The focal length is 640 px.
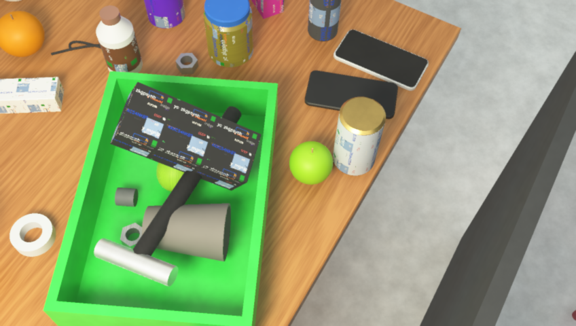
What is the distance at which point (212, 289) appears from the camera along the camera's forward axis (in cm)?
89.1

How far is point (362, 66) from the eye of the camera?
3.584 feet

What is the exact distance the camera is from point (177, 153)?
85.9 centimetres

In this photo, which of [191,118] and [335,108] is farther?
[335,108]

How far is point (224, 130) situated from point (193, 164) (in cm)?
6.5

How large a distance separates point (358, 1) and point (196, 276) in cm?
59.6

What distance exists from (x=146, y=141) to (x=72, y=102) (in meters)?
0.276

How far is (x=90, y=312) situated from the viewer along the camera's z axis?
798 mm

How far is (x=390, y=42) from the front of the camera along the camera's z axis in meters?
1.132

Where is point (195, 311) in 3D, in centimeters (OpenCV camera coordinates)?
(-12.5, 20.2, 87.4)

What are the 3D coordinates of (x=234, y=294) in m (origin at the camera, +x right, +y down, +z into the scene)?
(-0.074, 0.182, 0.888)

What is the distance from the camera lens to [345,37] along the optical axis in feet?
3.689

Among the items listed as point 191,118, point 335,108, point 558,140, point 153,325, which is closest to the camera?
point 558,140

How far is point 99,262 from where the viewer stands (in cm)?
90.8

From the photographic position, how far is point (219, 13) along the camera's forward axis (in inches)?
39.63

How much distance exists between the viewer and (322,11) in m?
1.062

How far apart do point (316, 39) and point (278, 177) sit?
282mm

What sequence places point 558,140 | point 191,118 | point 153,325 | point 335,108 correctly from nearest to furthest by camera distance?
point 558,140 → point 153,325 → point 191,118 → point 335,108

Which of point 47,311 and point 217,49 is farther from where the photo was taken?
point 217,49

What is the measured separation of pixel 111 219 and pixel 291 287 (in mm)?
284

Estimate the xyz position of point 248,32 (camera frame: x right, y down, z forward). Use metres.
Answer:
(-0.064, -0.211, 1.042)

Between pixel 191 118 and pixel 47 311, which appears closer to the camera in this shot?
pixel 47 311

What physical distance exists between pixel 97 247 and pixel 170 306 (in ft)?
0.426
